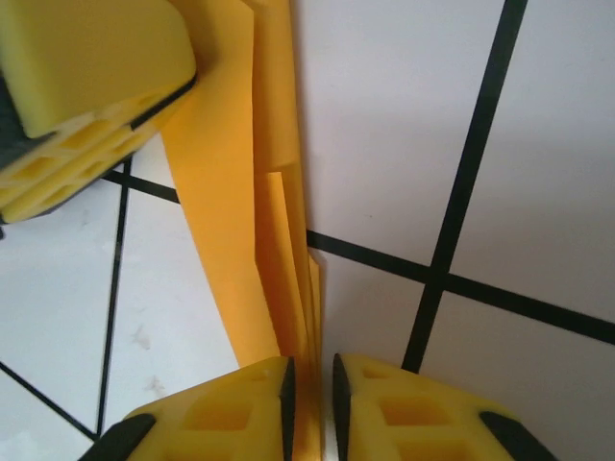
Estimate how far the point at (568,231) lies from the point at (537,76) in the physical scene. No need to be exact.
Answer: 3 cm
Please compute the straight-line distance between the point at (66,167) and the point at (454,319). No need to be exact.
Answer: 10 cm
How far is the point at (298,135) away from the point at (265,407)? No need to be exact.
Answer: 6 cm
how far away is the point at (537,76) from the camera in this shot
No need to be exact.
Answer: 7 cm
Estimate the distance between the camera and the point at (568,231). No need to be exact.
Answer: 7 cm
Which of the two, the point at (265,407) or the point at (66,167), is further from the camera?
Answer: the point at (66,167)
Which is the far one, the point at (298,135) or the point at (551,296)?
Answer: the point at (298,135)
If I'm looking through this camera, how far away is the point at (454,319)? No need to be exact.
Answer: 8 cm
